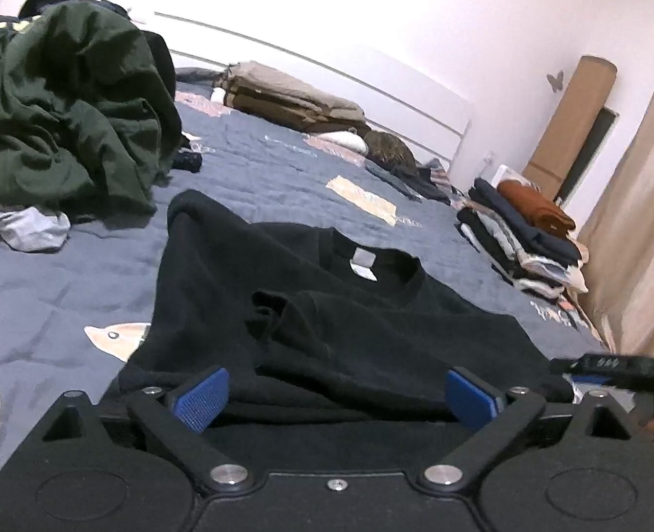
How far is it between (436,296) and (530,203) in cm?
56.2

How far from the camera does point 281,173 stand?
0.82 metres

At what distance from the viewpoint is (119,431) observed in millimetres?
79

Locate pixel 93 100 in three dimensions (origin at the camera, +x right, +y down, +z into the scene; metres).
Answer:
(-0.285, -0.204, 0.344)

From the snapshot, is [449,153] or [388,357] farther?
[449,153]

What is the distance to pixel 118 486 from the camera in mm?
49

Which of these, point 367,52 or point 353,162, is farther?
point 367,52

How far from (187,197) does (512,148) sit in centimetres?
226.1

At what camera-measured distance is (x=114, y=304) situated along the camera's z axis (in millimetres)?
271

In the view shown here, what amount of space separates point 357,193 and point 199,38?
3.870 feet

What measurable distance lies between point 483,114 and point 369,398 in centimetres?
209.3

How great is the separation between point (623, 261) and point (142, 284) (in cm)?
191.9

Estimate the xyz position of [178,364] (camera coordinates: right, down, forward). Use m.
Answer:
(-0.106, 0.069, 0.239)

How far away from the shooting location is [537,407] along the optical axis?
8.0 cm

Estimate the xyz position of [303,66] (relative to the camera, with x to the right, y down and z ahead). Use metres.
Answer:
(-0.117, -0.949, 1.552)

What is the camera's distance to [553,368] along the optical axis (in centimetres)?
34.5

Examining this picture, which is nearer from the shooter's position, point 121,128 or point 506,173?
point 121,128

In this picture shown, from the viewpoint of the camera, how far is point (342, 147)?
58.91 inches

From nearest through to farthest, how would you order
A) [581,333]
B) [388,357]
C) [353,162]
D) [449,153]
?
[388,357] → [581,333] → [353,162] → [449,153]

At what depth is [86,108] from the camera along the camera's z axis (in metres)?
0.32

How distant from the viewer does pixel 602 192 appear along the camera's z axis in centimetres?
155.7

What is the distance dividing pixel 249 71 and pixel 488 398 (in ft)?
4.78

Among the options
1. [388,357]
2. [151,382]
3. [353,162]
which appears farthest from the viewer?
[353,162]
